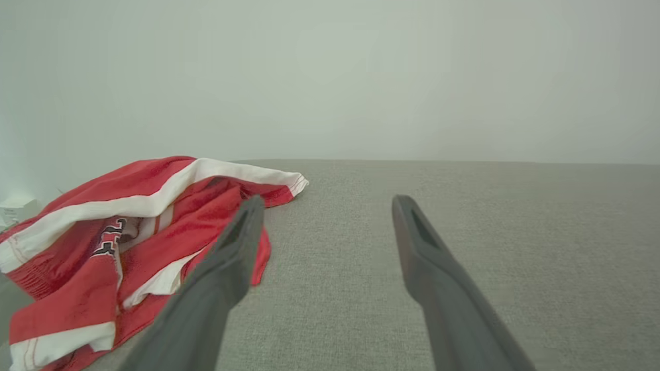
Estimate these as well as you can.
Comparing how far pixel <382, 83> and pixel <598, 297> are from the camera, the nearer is pixel <598, 297>.
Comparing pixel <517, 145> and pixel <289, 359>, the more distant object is pixel <517, 145>.
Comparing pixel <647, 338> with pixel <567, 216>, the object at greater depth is pixel <567, 216>.
